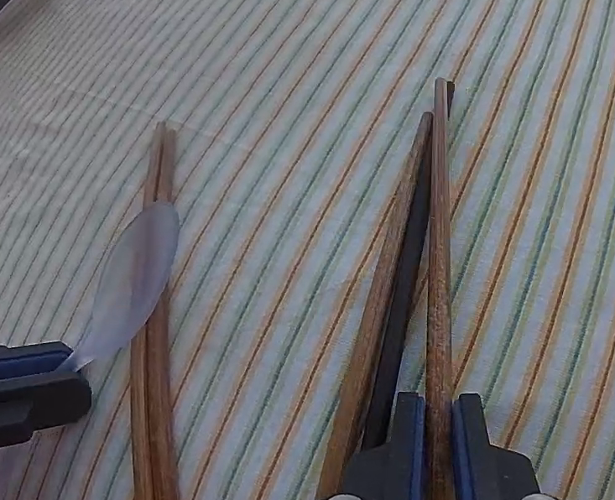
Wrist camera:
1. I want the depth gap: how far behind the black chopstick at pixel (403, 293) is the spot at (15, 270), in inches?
Approximately 2.1 inches.
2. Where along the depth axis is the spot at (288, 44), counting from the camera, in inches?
Roughly 7.9 inches.
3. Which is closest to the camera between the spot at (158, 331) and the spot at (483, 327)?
It's the spot at (483, 327).
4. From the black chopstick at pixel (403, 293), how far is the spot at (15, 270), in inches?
That's roughly 6.3 inches.
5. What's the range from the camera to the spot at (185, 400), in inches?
Around 5.7 inches.
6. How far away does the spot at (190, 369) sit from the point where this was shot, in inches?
Somewhere near 5.9 inches.
